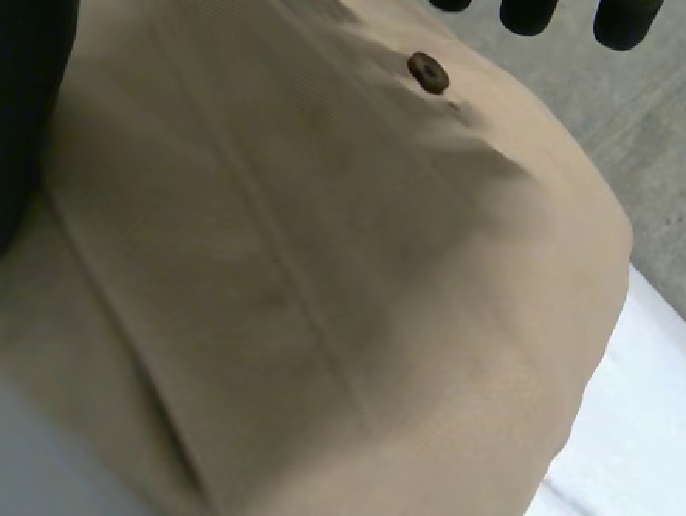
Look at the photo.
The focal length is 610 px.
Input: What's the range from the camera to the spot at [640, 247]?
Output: 646 millimetres.
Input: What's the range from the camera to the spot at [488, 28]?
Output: 750 millimetres.
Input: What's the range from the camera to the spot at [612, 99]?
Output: 663 millimetres.
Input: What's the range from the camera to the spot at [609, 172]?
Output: 666 millimetres.
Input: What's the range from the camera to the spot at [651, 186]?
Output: 639 millimetres.
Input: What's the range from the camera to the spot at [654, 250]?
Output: 637 millimetres.
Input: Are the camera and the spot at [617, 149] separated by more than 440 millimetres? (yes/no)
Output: Yes.
